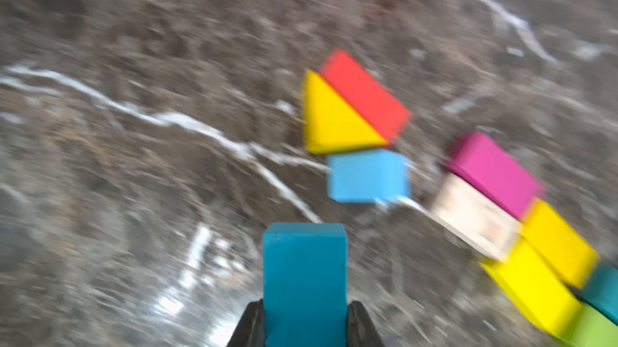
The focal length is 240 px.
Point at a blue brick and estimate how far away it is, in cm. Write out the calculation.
Pixel: (305, 250)
Edge pixels: (264, 309), (346, 309)
Span in the image = 346 - 264 = 82 px
Actual span ≈ 2.8 cm
Distance = focal length * actual span / span in the image = 240 * 2.8 / 82 = 8.2 cm
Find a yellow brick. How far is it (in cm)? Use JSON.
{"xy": [336, 130], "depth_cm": 14.0}
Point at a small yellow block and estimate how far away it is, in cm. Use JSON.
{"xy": [570, 256], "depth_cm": 17.7}
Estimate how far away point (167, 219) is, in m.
0.153
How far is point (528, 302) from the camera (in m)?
0.169
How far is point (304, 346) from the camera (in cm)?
8.3
